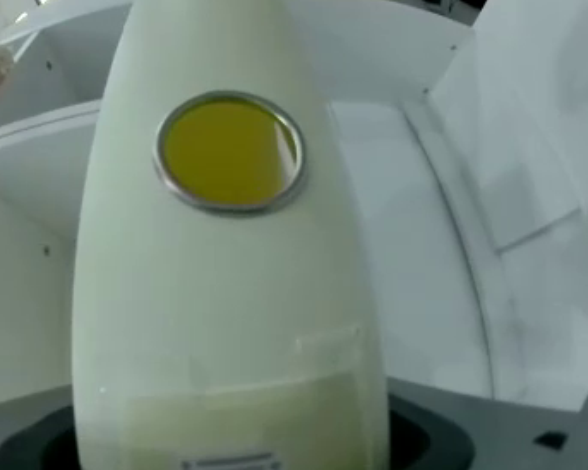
Looking through the camera, point (431, 35) is about 45.8 centimeters away.
Taking point (33, 263) as the reference, point (309, 48) is farther away by 21.2 centimeters.
Point (40, 361) is at a depth of 22.1 centimeters.
Point (309, 48) lies at a distance from point (427, 115) of about 35.6 centimeters.
Point (410, 280) is at a depth of 45.4 centimeters.
